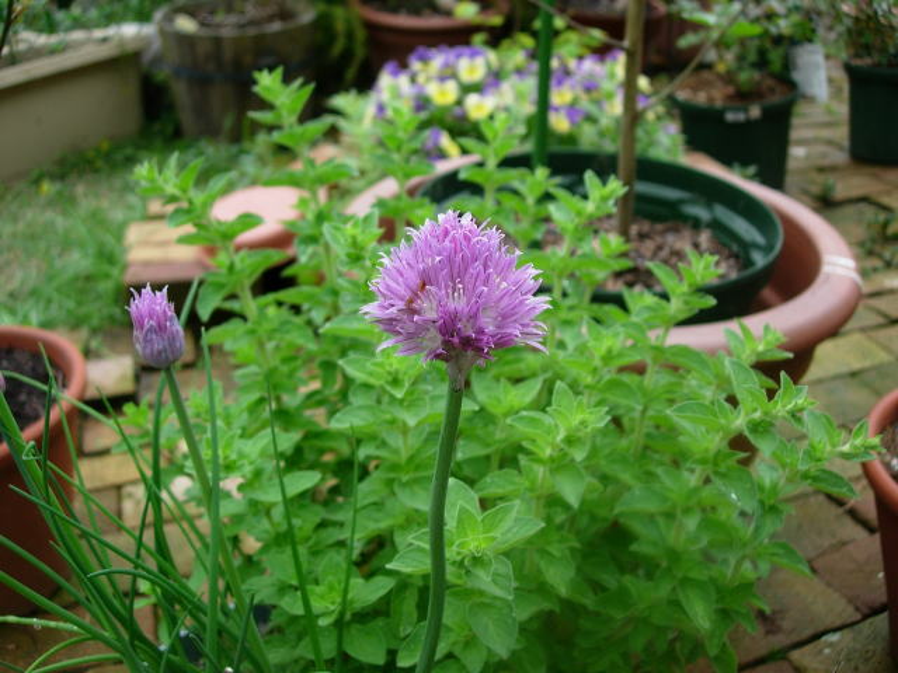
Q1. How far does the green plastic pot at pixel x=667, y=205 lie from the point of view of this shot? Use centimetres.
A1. 141 cm

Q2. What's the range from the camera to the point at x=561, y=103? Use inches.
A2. 69 in

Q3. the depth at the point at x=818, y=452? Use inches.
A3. 37 in

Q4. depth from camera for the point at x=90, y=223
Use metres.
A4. 1.78 m

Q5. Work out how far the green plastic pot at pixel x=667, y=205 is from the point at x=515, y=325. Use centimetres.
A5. 72 cm

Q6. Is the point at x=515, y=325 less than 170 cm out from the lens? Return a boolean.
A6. True

